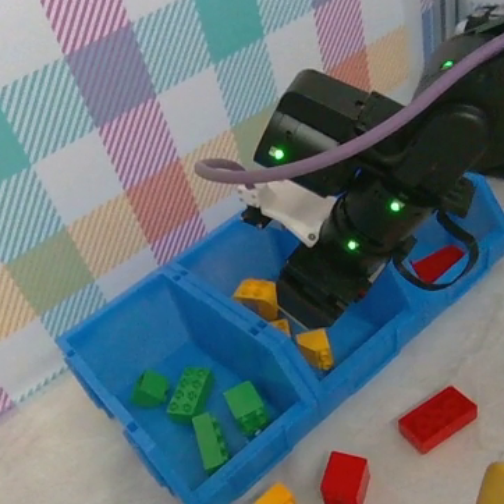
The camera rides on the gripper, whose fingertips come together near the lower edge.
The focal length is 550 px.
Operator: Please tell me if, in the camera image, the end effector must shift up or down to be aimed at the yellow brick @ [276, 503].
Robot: down
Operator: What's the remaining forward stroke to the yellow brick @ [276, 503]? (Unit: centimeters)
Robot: roughly 27.3 centimeters
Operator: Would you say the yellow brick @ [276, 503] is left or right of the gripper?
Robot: right
